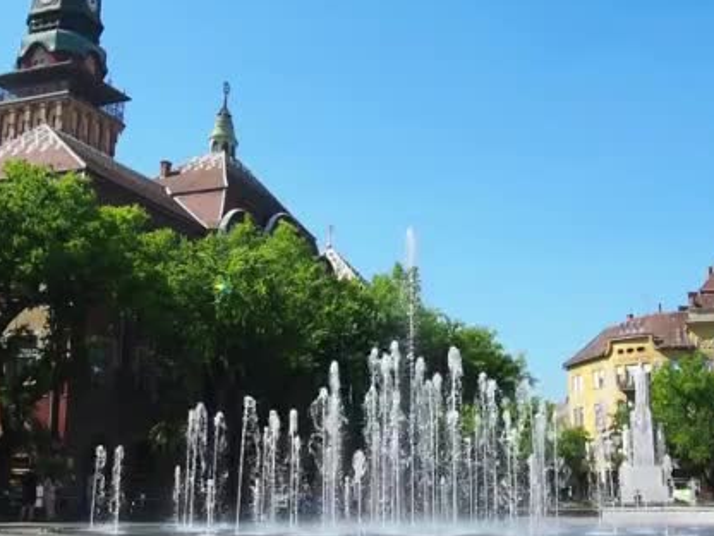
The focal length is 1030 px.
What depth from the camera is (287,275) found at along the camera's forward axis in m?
40.4

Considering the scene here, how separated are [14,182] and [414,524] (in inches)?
630

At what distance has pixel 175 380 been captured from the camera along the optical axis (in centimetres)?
3923

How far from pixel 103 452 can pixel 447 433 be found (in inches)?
491

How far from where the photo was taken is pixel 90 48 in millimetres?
73315

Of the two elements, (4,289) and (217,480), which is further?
(217,480)

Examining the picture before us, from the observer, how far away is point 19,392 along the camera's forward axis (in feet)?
107

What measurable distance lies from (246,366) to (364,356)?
541 centimetres

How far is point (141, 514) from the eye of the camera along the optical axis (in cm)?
3680

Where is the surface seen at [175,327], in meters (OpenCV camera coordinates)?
(-6.15, 2.01, 34.99)

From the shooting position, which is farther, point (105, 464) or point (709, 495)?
point (709, 495)

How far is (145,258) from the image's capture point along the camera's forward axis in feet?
110

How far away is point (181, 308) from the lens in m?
34.9

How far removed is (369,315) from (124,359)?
404 inches

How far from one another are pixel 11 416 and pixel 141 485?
8429 mm

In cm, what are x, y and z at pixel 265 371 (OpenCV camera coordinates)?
(-353, 400, 3968)

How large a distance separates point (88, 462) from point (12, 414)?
489 centimetres

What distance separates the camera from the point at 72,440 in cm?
3658

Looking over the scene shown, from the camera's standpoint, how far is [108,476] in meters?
38.4

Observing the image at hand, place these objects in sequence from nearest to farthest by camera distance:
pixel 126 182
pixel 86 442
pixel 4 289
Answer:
pixel 4 289, pixel 86 442, pixel 126 182

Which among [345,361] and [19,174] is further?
[345,361]

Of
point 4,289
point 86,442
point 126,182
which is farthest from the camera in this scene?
point 126,182

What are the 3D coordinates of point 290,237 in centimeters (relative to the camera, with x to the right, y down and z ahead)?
(-282, -128, 4394)
